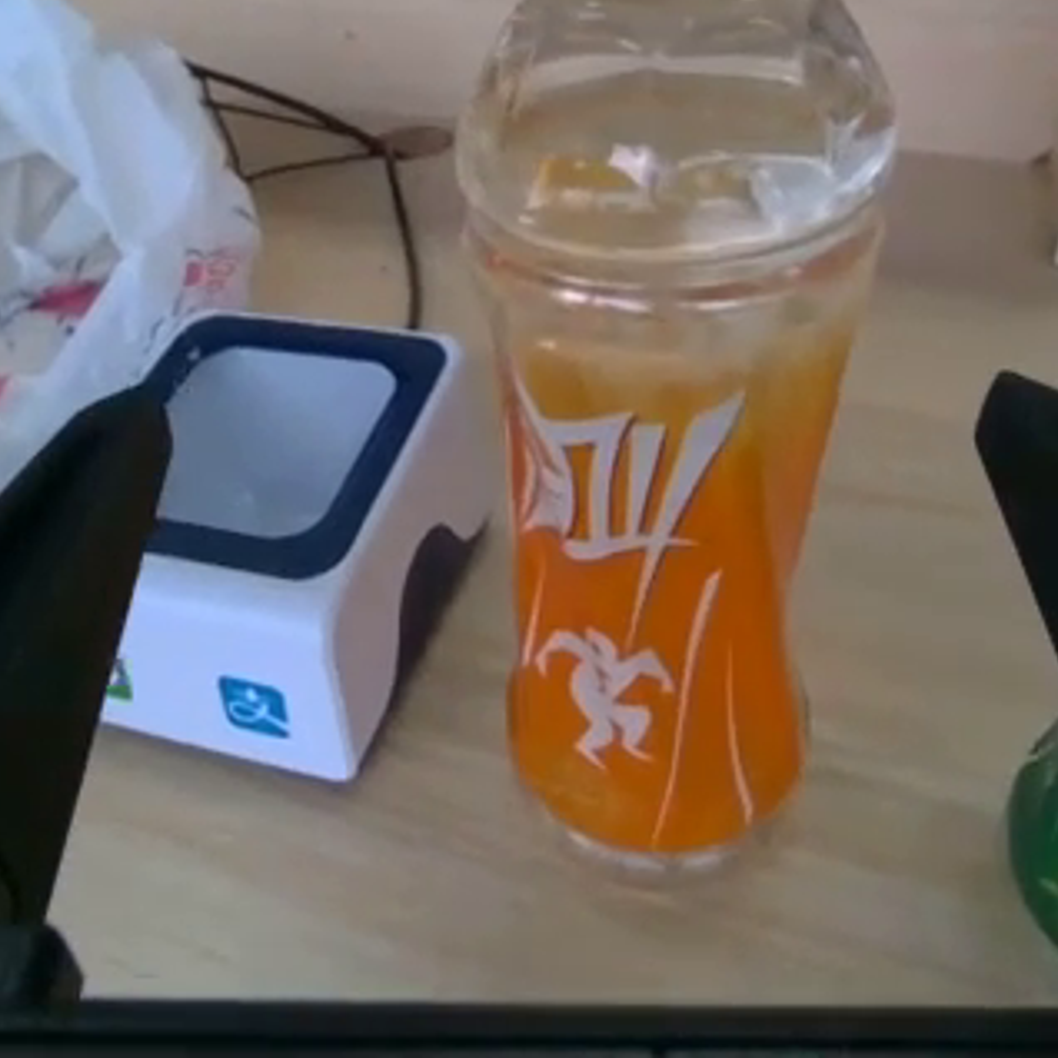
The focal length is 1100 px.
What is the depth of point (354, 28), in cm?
60.6
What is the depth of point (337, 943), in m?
0.247
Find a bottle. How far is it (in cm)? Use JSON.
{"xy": [673, 144], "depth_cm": 14.9}
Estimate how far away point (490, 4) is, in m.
0.572
